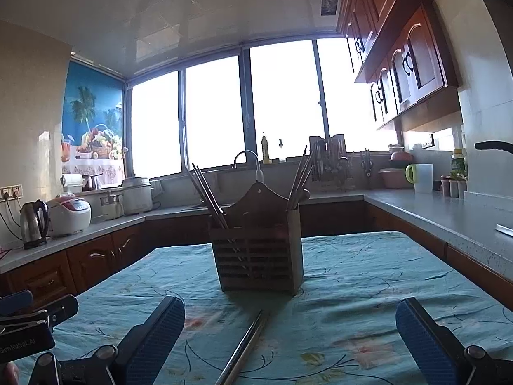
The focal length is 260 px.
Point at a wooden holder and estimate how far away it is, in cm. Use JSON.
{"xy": [259, 251], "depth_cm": 41.0}
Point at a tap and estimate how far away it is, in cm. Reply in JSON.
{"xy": [259, 172], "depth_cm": 184.4}
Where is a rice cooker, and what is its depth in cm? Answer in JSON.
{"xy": [73, 221], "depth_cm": 101.2}
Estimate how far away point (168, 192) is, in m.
2.072
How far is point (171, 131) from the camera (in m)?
2.170
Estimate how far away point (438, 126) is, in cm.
133.2
